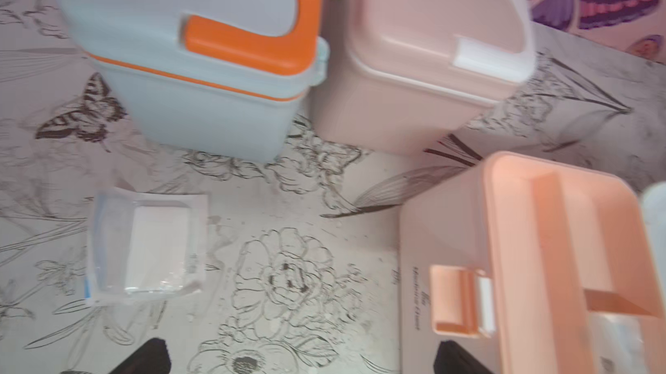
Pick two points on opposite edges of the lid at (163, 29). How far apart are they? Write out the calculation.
Physical size ≈ 14.0 cm
Edge pixels: (68, 29), (318, 29)
Size in pixels = 318 − 68 = 250 px
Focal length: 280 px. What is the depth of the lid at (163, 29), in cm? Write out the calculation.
Depth = focal length × physical size ÷ size in pixels = 280 × 14.0 ÷ 250 = 15.7 cm
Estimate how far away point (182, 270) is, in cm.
26.0
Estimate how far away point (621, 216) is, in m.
0.237
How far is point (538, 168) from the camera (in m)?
0.222
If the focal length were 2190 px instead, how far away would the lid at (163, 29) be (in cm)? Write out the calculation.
Depth = focal length × physical size ÷ size in pixels = 2190 × 14.0 ÷ 250 = 122.6 cm
